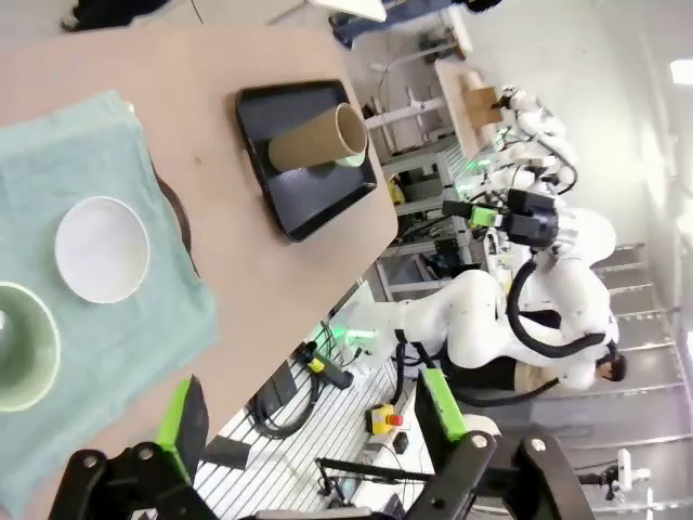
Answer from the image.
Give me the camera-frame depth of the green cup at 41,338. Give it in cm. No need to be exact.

around 24 cm

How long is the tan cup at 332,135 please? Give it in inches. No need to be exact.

around 7 in

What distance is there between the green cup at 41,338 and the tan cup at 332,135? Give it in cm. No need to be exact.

around 48 cm

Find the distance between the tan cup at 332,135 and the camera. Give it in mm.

around 578 mm

